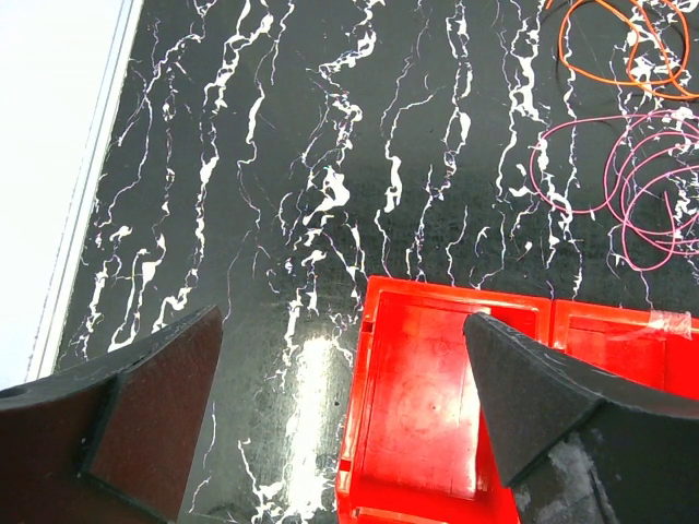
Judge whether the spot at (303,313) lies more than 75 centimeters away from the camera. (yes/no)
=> No.
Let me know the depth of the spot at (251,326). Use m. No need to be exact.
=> 0.37 meters.
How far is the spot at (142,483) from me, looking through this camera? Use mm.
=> 91 millimeters.
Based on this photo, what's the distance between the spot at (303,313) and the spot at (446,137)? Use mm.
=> 203 millimeters.
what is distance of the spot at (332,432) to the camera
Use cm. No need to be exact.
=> 35 centimeters.
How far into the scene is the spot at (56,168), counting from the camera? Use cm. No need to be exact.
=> 42 centimeters.
